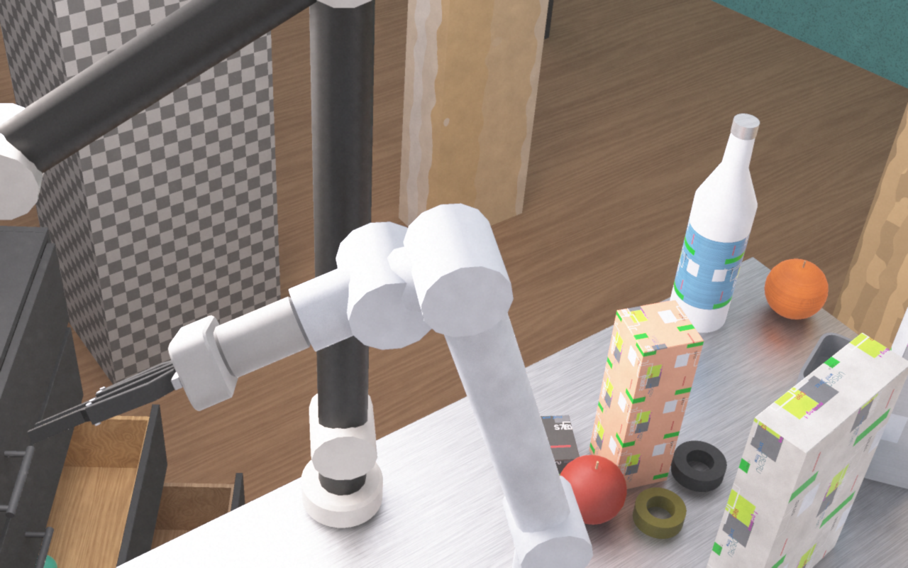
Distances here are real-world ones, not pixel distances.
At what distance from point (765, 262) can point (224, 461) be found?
148.7 cm

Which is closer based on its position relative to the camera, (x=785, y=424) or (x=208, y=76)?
(x=785, y=424)

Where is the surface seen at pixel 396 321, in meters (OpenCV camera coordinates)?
(-0.044, 0.029, 0.933)

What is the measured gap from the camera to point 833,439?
1.107 metres

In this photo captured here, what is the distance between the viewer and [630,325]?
1.271 m

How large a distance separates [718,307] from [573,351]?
0.645 ft

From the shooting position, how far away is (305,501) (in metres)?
1.324

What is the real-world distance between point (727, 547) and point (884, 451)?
298 millimetres

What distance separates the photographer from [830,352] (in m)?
1.569

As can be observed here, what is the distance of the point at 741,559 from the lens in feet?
3.912

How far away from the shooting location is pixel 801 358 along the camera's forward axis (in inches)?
61.95

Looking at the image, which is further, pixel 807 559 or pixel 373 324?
pixel 807 559

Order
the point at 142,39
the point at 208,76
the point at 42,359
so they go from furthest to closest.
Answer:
the point at 208,76
the point at 42,359
the point at 142,39

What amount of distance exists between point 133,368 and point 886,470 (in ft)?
5.719

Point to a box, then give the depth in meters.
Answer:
(645, 390), 1.283 meters

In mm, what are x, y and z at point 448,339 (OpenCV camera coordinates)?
(-4, 42, 943)

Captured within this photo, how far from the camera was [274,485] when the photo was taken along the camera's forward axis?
2520 mm

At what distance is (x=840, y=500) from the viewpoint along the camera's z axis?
1250mm
